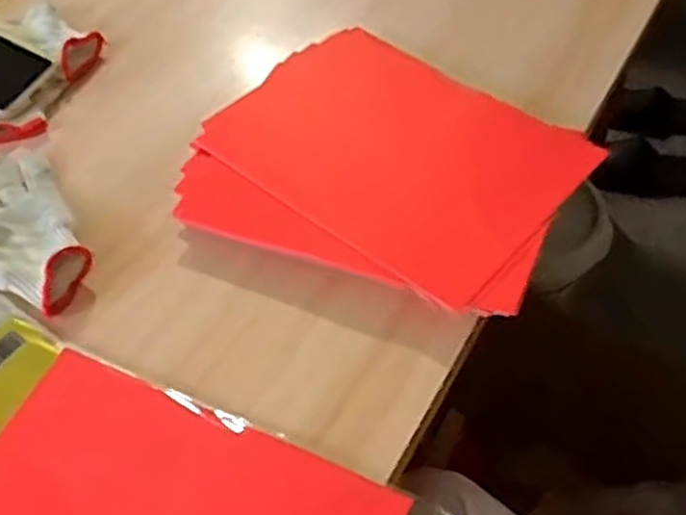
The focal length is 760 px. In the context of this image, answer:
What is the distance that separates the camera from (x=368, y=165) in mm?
749

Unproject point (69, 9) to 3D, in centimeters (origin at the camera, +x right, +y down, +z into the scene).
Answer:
(-32.3, -29.0, 91.7)

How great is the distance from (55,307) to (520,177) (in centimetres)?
41.7

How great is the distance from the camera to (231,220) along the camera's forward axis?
0.641 meters

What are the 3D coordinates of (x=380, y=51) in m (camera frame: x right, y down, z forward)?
(0.035, -0.198, 0.767)

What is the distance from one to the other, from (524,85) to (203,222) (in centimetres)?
36.5

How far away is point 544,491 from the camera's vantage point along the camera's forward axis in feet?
3.861

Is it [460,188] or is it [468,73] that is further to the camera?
[468,73]

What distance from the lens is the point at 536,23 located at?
0.818m

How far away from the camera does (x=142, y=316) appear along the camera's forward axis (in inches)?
24.28

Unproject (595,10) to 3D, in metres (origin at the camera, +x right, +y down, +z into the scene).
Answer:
(0.254, -0.248, 0.815)

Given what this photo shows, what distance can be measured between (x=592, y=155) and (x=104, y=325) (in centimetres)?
43.1

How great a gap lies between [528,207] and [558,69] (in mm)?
171

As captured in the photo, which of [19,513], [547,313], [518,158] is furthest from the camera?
[547,313]

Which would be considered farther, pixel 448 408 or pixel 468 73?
pixel 448 408

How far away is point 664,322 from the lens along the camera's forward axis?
1550 millimetres

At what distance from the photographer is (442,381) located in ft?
1.839

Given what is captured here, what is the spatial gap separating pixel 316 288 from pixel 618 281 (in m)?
1.088

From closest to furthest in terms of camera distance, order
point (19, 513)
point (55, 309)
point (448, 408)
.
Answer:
point (19, 513) < point (55, 309) < point (448, 408)

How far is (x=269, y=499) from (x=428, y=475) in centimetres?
16.9

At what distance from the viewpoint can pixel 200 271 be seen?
645mm

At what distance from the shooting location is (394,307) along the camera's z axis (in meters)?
0.602
